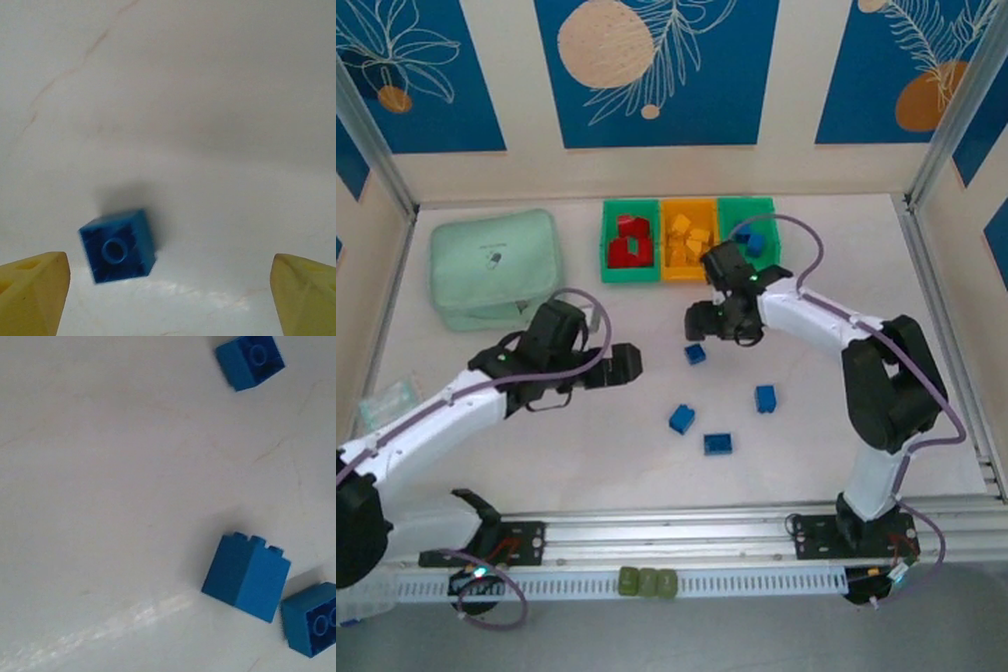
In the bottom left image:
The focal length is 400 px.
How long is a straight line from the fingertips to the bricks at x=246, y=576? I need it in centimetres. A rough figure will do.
14 centimeters
